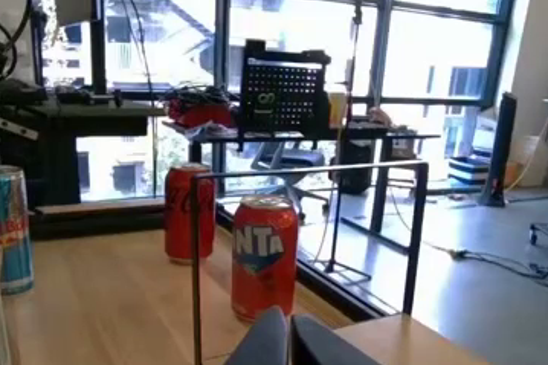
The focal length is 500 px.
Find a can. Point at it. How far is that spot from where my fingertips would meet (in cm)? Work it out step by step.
Where the fingertips would meet: at (300, 331), depth ~ 10.9 cm
Can: at (267, 223), depth ~ 47.0 cm
Forward = object depth - fingertip depth = 47.0 - 10.9 = 36.1 cm
Right of the fingertips ~ 0.5 cm
Down from the fingertips ~ -4.1 cm
Straight-line distance = sqrt(forward**2 + right**2 + down**2) = sqrt(36.1**2 + 0.5**2 + (-4.1)**2) = 36.3 cm
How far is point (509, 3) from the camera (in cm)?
469.2
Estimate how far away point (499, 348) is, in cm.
217.9
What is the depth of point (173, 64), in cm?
365.4
